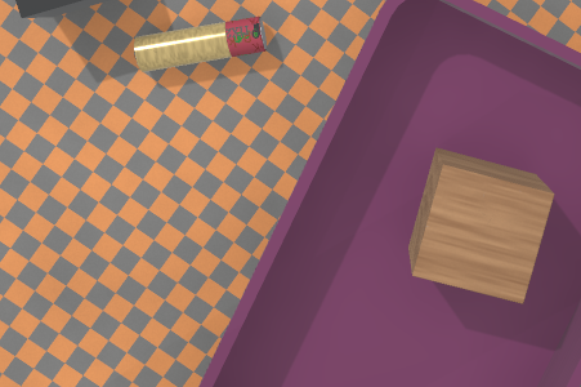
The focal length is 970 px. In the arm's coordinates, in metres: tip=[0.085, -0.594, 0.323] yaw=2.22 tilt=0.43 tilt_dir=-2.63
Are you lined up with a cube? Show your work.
Cube: at (479, 226)
Going straight down, the gripper lands at: (367, 108)
Gap right in the picture ≈ 0.042 m
Gap up in the picture ≈ -0.039 m
Picture right, in the arm's axes = (cos(yaw), sin(yaw)) = (cos(2.22), sin(2.22)) = (-0.605, 0.797)
Picture up, in the arm's axes = (-sin(yaw), cos(yaw)) = (-0.797, -0.605)
Move = gap right * picture right + gap up * picture up = 0.042 * (-0.605, 0.797) + (-0.039) * (-0.797, -0.605) = (0.006, 0.057) m
Goal = tip + move = (0.085, -0.594) + (0.006, 0.057) = (0.091, -0.537) m
Distance to move = sqrt(0.006^2 + 0.057^2) = 0.057 m
Lined up (within 0.02 m)? 0.057 >= 0.02, so no
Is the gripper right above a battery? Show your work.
Battery: at (200, 44)
Going straight down, the gripper lands at: (367, 108)
Gap right in the picture ≈ -0.065 m
Gap up in the picture ≈ 0.027 m
Picture right, in the arm's axes = (cos(yaw), sin(yaw)) = (cos(2.22), sin(2.22)) = (-0.605, 0.797)
Picture up, in the arm's axes = (-sin(yaw), cos(yaw)) = (-0.797, -0.605)
Move = gap right * picture right + gap up * picture up = -0.065 * (-0.605, 0.797) + 0.027 * (-0.797, -0.605) = (0.018, -0.068) m
Goal = tip + move = (0.085, -0.594) + (0.018, -0.068) = (0.103, -0.662) m
Distance to move = sqrt(0.018^2 + (-0.068)^2) = 0.070 m
Lined up (within 0.02 m)? 0.070 >= 0.02, so no
